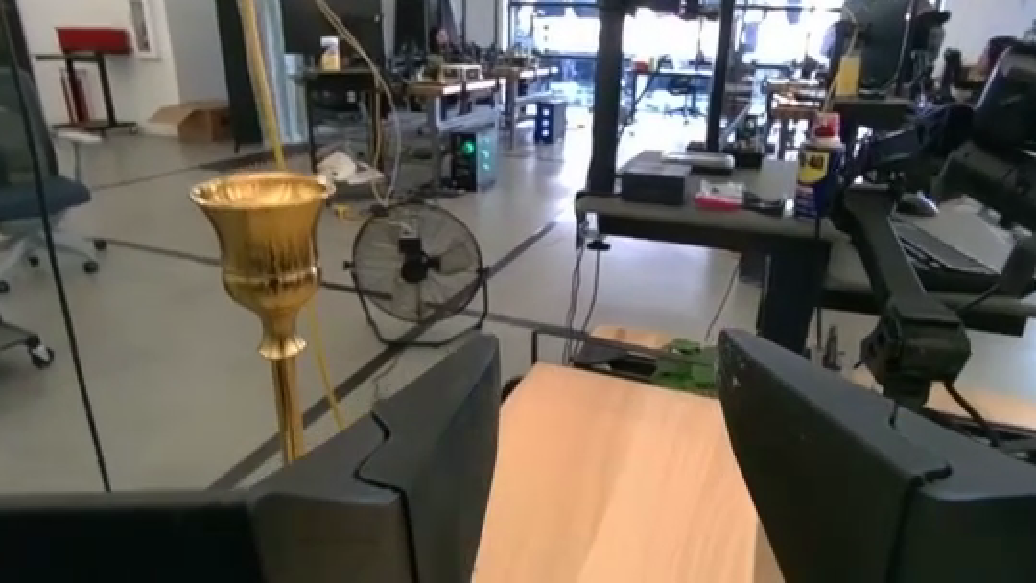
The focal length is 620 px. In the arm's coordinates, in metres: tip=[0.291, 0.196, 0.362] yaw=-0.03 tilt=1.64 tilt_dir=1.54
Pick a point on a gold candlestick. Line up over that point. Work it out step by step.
Gold candlestick: pixel (261, 208)
Where the gripper would land: below the image
Error right in the image ≈ -0.077 m
Error up in the image ≈ 0.042 m
Image right, in the arm's axes = (cos(yaw), sin(yaw)) = (cos(-0.03), sin(-0.03)) = (1.000, -0.030)
Image up, in the arm's axes = (-sin(yaw), cos(yaw)) = (0.030, 1.000)
Move = error right · image right + error up · image up = -0.077 · (1.000, -0.030) + 0.042 · (0.030, 1.000) = (-0.076, 0.044) m
Target = tip + move = (0.291, 0.196) + (-0.076, 0.044) = (0.215, 0.240) m
Length of the move = √((-0.076)² + 0.044²) = 0.088 m
Lined up to begin with (within 0.02 m)? 0.088 ≥ 0.02, so no
